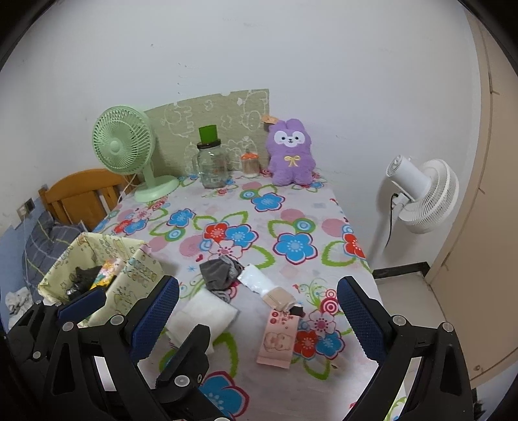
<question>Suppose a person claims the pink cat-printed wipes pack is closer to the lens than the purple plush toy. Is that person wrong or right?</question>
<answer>right</answer>
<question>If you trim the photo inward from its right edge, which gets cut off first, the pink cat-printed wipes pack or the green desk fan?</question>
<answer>the pink cat-printed wipes pack</answer>
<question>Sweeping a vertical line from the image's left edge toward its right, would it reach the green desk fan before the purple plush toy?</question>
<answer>yes</answer>
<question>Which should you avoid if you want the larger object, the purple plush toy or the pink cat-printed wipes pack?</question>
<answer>the pink cat-printed wipes pack</answer>
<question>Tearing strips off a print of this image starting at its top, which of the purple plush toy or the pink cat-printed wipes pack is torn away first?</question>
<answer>the purple plush toy</answer>
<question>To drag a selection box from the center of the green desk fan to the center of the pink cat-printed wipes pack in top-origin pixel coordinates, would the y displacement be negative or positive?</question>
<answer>positive</answer>
